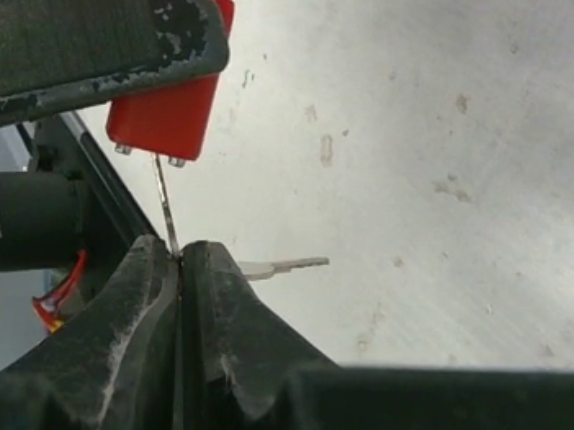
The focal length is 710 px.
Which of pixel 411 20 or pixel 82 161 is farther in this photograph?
pixel 82 161

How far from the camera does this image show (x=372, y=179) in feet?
0.835

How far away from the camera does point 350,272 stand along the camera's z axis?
10.48 inches

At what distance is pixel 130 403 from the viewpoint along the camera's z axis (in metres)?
0.069

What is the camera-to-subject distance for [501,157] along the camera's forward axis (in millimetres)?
214

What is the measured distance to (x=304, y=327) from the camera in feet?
0.947

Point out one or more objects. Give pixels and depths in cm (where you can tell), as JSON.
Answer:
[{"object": "red padlock", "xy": [169, 108], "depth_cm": 12.8}, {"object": "thin metal key", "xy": [165, 201]}]

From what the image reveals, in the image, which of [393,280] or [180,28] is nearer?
[180,28]

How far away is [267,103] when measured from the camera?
0.989ft

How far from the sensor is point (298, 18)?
28.2 centimetres

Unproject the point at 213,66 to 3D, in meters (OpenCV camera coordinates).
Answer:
(-0.013, -0.026, 0.121)

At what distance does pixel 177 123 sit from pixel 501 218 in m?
0.120

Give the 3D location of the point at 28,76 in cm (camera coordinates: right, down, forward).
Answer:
(-4.4, -2.4, 11.5)

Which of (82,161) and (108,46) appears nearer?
(108,46)

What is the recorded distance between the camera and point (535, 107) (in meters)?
0.204

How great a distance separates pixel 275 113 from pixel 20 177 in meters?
0.197

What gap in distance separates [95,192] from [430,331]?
253mm
